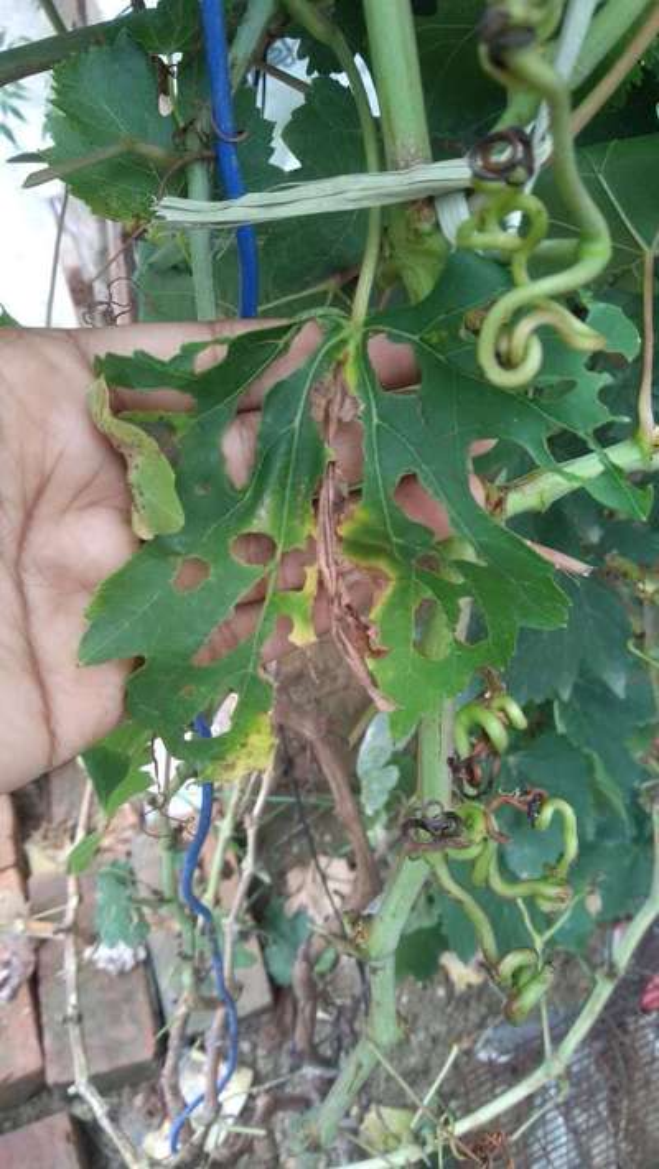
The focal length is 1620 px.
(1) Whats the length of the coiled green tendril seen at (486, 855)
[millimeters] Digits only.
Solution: 91
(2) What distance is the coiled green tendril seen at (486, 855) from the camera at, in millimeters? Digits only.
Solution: 456
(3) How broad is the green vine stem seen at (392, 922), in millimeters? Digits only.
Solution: 9
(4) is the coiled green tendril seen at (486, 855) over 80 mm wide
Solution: no
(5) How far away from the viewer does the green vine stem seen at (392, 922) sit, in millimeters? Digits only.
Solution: 477
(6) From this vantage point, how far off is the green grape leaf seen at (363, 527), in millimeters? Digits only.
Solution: 411
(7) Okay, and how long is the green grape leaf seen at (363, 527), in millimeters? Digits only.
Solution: 161
